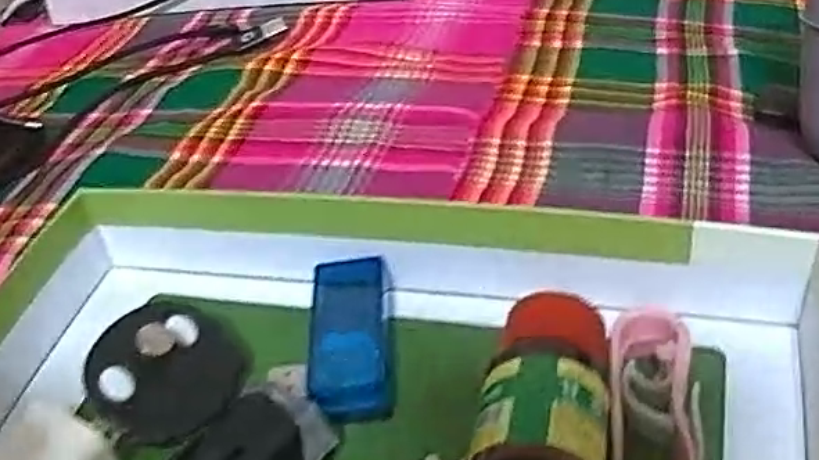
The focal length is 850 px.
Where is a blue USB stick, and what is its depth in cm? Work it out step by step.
Location: (349, 335)
Edges: (308, 344), (392, 339)
Size in pixels = √((392 - 308)² + (344 - 339)²) = 84 px
Physical size ≈ 2.4 cm
Distance from the camera = focal length · physical size / size in pixels = 850 · 2.4 / 84 = 24.3 cm
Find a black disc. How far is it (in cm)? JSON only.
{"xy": [166, 370], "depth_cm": 22.7}
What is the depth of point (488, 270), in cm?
25.3
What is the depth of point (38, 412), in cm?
21.2
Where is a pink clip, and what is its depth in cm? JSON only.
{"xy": [665, 384], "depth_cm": 21.4}
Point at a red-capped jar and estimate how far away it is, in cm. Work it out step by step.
Location: (543, 412)
Edges: (478, 399), (615, 420)
Size in pixels = √((615 - 478)² + (420 - 399)²) = 139 px
Physical size ≈ 3.2 cm
Distance from the camera = focal length · physical size / size in pixels = 850 · 3.2 / 139 = 19.6 cm
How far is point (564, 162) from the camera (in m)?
0.32
